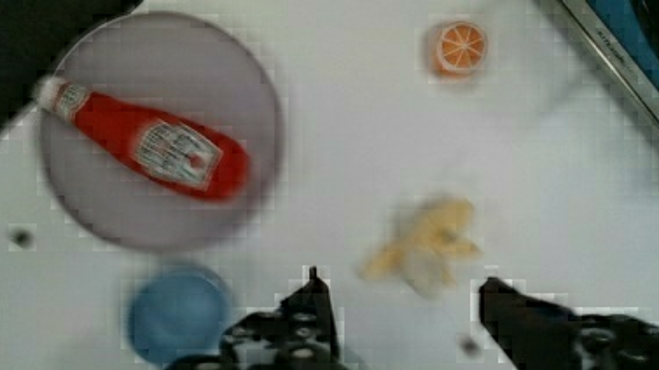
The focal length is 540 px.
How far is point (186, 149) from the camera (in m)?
0.533
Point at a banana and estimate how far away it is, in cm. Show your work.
Position in the image: (427, 243)
Edges: (408, 230), (455, 281)
Size in the image = sqrt((455 - 408)^2 + (281 - 230)^2) = 69 px
True size: about 7.6 cm
Distance = focal length * true size / size in the image = 540 * 7.6 / 69 = 59.5 cm
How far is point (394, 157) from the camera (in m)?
0.589
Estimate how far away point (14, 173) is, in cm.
57.3
